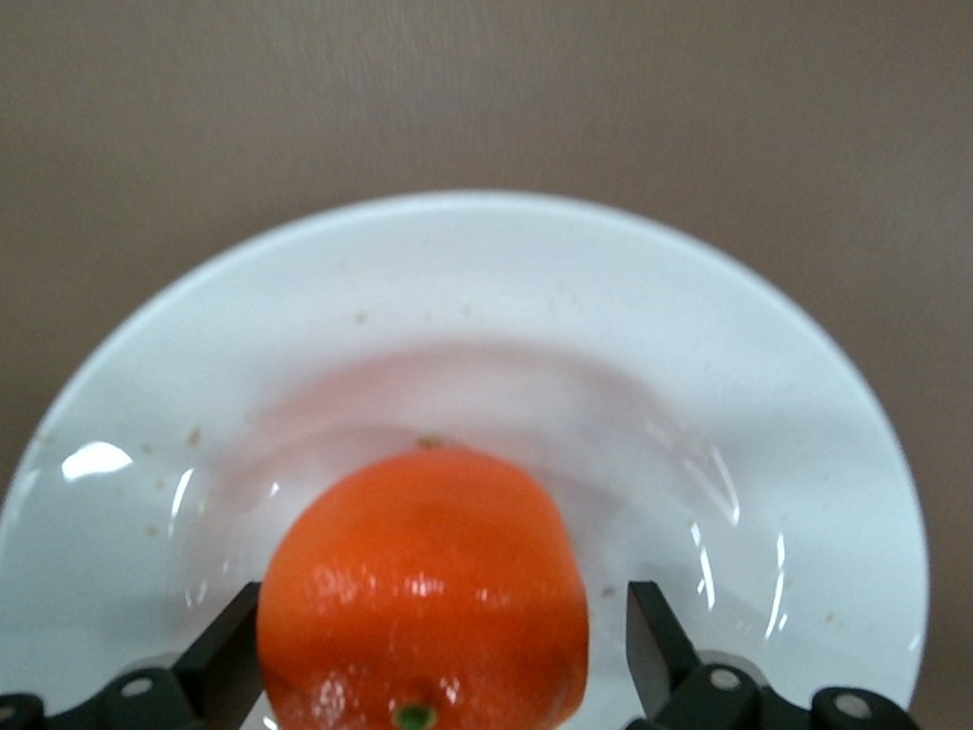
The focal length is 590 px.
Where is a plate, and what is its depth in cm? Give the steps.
Position in the image: (791, 457)
Opposite edges: (30, 442), (912, 476)
Span in the image = √((912 - 30)² + (476 - 442)²) = 883 px
Actual span ≈ 21.2 cm
Depth = focal length × actual span / span in the image = 590 × 21.2 / 883 = 14.2 cm
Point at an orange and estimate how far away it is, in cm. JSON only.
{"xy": [423, 587], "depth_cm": 11.1}
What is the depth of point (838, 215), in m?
0.154
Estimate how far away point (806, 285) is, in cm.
15.8
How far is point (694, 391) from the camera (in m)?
0.145
